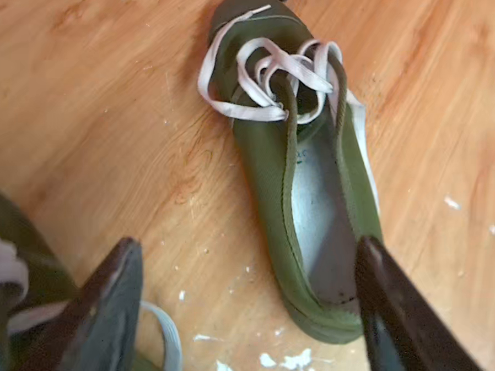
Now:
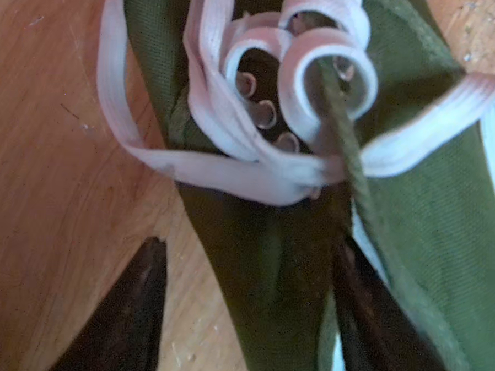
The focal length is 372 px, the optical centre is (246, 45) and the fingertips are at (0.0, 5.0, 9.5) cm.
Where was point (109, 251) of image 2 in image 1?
[167, 187]
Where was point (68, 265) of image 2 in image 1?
[140, 193]
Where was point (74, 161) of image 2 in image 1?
[155, 137]
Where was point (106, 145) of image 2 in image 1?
[175, 132]
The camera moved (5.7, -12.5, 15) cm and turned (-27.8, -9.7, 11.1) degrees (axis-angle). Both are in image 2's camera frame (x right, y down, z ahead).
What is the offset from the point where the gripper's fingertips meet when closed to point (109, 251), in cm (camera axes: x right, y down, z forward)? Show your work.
Match in image 1: (167, 187)
Lens distortion: small
Without the rotation = (167, 187) rotated by (27.8, 9.7, -11.1) degrees = (244, 5)
Disparity in y = 5 − 251 = -246 px
Pixels from centre = 5 − 45 = -40 px
Depth = (focal length × move down − pixels from centre × move ahead) / disparity = (372 × (-12.5) − (-40) × 15) / (-246) = (-4650 − (-600)) / (-246) = -4050 / (-246) = 16.5 cm
Right of the camera ≈ -6.1 cm
Down from the camera ≈ 8.6 cm
From the fingertips = (right, down, depth) − fingertips = (-6.1, 8.6, 16.5) − (0.0, 5.0, 9.5) = (-6.1, 3.6, 7.0) cm
Between the fingers? no
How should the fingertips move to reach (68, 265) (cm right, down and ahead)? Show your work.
Match in image 1: (140, 193)
Lens distortion: small
Without the rotation = (140, 193) rotated by (27.8, 9.7, -11.1) degrees = (222, 14)
Disparity in y = 14 − 265 = -251 px
Pixels from centre = 14 − 45 = -31 px
Depth = (focal length × move down − pixels from centre × move ahead) / disparity = (372 × (-12.5) − (-31) × 15) / (-251) = (-4650 − (-465)) / (-251) = -4185 / (-251) = 16.7 cm
Right of the camera ≈ -8.0 cm
Down from the camera ≈ 9.3 cm
From the fingertips = (right, down, depth) − fingertips = (-8.0, 9.3, 16.7) − (0.0, 5.0, 9.5) = (-8.0, 4.3, 7.2) cm
Between the fingers? no
